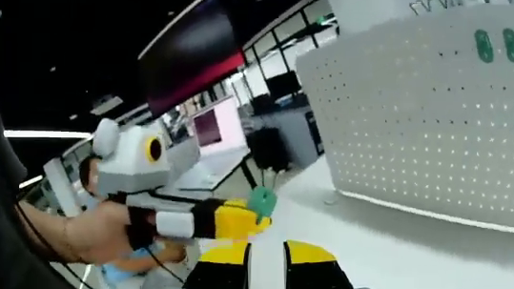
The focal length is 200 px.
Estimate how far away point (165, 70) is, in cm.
76.3
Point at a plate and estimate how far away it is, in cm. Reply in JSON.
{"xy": [434, 122], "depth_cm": 24.1}
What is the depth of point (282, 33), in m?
4.190
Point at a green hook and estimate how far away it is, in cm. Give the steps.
Location: (263, 200)
Edge pixels: (253, 189), (271, 213)
Size in pixels = sqrt((271 - 253)^2 + (213 - 189)^2) = 30 px
Actual size: about 2.9 cm
Depth = focal length * actual size / size in pixels = 200 * 2.9 / 30 = 19.3 cm
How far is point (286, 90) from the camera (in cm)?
311.8
